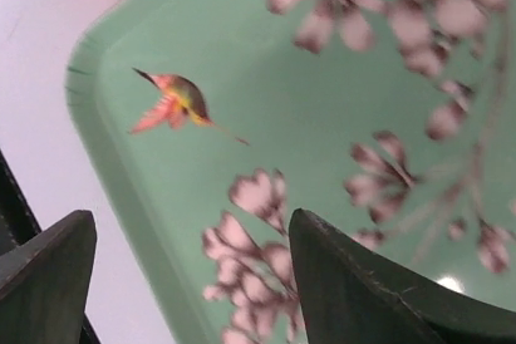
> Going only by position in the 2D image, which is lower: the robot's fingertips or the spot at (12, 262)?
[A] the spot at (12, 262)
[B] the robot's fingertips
[A] the spot at (12, 262)
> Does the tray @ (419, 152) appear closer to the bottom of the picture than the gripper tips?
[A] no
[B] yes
[A] no
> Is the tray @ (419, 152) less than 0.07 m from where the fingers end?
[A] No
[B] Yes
[A] No
